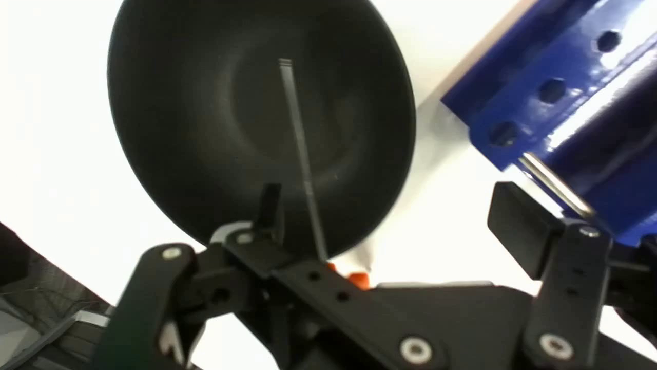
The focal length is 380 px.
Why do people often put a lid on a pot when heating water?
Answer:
A lid keeps heat and steam in, so the water boils sooner.
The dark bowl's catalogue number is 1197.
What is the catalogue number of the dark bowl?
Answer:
1197
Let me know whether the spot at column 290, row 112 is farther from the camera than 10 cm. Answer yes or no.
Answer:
yes
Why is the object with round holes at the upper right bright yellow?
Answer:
It's blue, not yellow.
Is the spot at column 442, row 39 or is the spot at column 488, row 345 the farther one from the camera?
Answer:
spot at column 442, row 39
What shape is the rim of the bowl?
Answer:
The bowl's rim is round.
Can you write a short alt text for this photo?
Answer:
A black gripper reaches over a white surface holding a dark bowl and a shiny blue object with holes.
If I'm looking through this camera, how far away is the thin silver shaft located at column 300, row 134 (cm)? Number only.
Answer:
27.7
